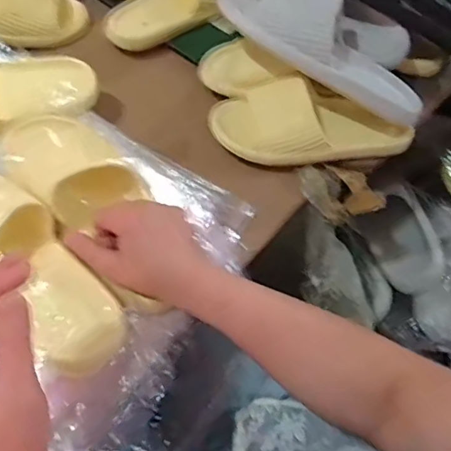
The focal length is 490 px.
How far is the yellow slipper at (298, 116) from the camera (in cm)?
60.9
